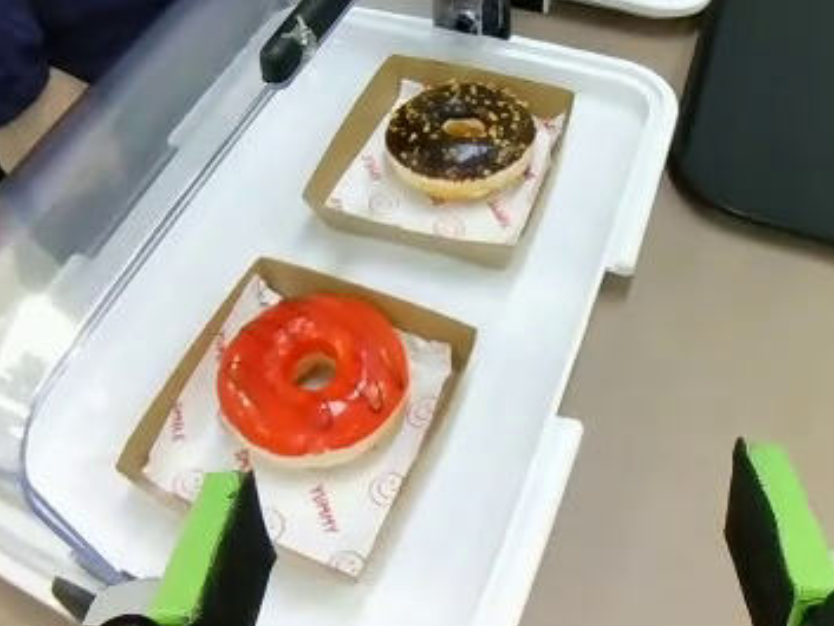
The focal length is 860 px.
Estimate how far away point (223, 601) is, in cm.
11.0
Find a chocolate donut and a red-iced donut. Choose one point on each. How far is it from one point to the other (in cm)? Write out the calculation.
Chocolate donut: at (459, 142), depth ≈ 52.9 cm
Red-iced donut: at (291, 421), depth ≈ 39.7 cm
Offset in the image plane ≈ 16.7 cm
Depth offset = 52.9 − 39.7 = 13.2 cm
Straight-line distance = √(offset in the image plane² + depth offset²) = √(16.7² + 13.2²) = 21.3 cm
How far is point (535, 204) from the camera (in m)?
0.513
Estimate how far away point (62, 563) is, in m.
0.368
